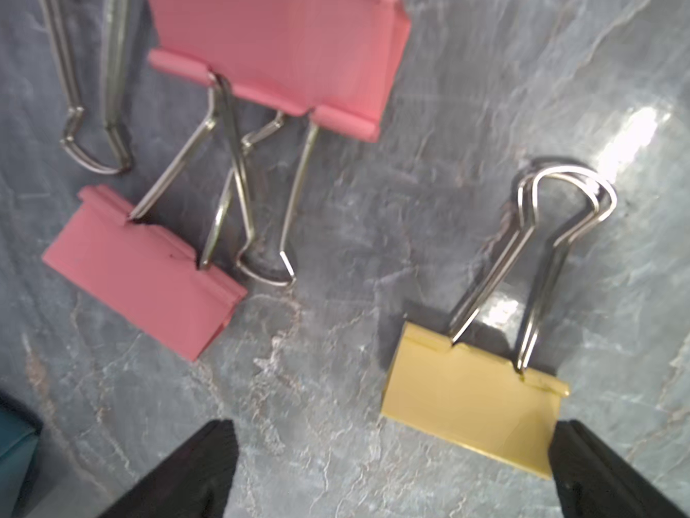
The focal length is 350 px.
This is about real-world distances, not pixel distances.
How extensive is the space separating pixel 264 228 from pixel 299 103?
1.70 inches

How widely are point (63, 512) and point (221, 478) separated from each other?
0.23m

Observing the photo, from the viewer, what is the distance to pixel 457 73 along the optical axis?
0.07 m

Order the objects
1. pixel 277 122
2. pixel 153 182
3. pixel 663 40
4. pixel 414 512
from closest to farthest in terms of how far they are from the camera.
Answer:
1. pixel 663 40
2. pixel 277 122
3. pixel 153 182
4. pixel 414 512

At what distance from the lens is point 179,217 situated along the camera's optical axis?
11.6cm

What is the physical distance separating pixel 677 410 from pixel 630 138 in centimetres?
8.2

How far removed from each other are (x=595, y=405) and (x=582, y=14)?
0.337ft

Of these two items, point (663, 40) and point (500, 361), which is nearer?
point (663, 40)

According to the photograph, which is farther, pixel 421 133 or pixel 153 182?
pixel 153 182

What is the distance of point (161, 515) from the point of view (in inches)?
3.04

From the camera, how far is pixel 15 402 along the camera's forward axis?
202 millimetres

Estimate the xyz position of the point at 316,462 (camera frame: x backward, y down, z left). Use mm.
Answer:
(-156, 82, 11)

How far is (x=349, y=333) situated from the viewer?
0.12m

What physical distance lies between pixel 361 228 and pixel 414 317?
0.104ft

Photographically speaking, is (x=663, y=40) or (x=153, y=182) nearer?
(x=663, y=40)

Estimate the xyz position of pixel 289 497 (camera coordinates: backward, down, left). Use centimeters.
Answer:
(-17.5, 10.7, 2.5)

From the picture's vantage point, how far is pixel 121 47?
0.10m

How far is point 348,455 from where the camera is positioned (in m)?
0.15

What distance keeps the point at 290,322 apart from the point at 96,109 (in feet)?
0.27

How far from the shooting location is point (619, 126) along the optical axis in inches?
2.69

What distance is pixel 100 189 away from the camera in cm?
11.0

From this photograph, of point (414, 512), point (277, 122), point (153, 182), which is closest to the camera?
point (277, 122)

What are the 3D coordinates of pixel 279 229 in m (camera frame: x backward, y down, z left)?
(-0.107, -0.008, 0.019)
